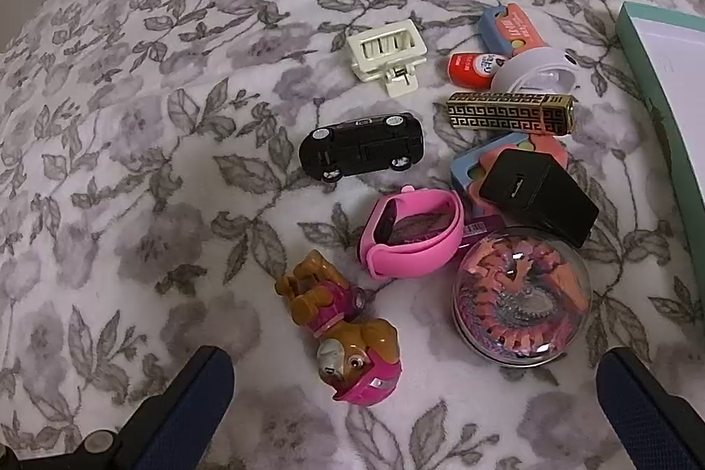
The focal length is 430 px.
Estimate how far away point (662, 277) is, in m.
0.225
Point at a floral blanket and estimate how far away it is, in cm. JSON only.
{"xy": [64, 237], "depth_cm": 25.3}
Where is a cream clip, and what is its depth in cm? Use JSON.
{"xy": [387, 54], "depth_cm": 28.3}
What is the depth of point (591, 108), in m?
0.283
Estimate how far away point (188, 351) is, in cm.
21.6
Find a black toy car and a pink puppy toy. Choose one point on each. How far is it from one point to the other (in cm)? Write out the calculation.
Black toy car: pixel (362, 146), depth ≈ 24.6 cm
Pink puppy toy: pixel (345, 331), depth ≈ 18.8 cm
Gap in the image plane ≈ 9.4 cm
Depth gap = 24.6 - 18.8 = 5.8 cm
Straight-line distance = sqrt(gap in the image plane^2 + depth gap^2) = sqrt(9.4^2 + 5.8^2) = 11.0 cm
